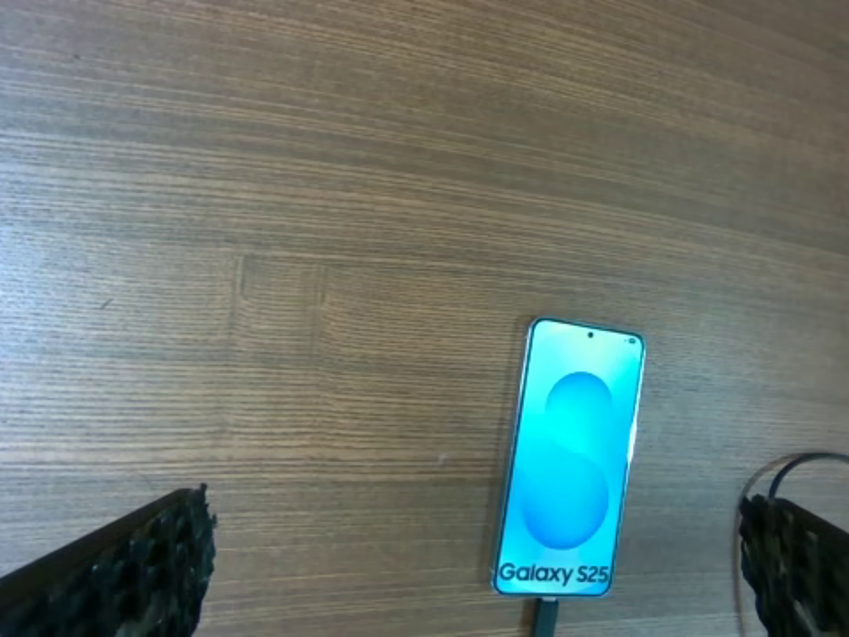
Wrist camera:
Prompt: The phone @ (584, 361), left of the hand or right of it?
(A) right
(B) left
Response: A

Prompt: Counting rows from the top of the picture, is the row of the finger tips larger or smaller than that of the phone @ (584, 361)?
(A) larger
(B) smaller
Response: A

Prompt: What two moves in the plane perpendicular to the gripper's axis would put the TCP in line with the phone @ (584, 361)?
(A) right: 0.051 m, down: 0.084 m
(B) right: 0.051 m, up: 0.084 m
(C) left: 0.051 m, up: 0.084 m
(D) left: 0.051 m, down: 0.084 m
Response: A

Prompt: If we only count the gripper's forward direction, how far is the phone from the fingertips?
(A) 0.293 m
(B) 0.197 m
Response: B

